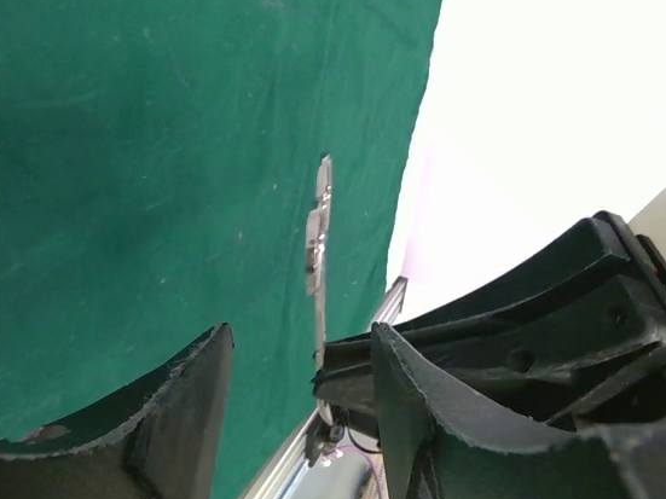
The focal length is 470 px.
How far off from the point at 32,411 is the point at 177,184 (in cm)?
11.4

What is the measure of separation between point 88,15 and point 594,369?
208 millimetres

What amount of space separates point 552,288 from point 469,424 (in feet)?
0.350

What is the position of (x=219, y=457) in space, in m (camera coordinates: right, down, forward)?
(-0.086, 0.157, 0.353)

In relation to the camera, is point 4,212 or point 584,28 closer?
point 4,212

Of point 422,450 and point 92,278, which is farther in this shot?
point 92,278

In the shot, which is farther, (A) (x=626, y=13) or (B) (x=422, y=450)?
(A) (x=626, y=13)

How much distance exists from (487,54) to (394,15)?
0.302 meters

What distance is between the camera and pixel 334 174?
16.12 inches

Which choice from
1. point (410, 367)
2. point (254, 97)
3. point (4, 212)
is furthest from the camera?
point (254, 97)

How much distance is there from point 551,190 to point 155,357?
2.126 ft

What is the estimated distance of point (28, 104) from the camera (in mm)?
151

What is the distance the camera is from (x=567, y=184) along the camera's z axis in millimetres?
701

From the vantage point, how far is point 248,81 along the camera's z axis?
257 millimetres

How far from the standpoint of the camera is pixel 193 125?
0.744 feet

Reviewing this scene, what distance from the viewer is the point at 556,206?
71.9 cm

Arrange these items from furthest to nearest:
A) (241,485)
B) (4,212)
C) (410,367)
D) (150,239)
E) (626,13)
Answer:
(626,13)
(241,485)
(150,239)
(4,212)
(410,367)

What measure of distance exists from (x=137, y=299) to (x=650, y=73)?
0.688 meters

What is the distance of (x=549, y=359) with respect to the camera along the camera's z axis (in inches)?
5.93

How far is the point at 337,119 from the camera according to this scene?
383 millimetres

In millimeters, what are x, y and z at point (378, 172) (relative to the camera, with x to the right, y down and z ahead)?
(51, -86, 527)

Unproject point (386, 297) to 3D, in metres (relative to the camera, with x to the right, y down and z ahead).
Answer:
(0.089, 0.081, 0.796)

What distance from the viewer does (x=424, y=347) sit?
0.176 meters
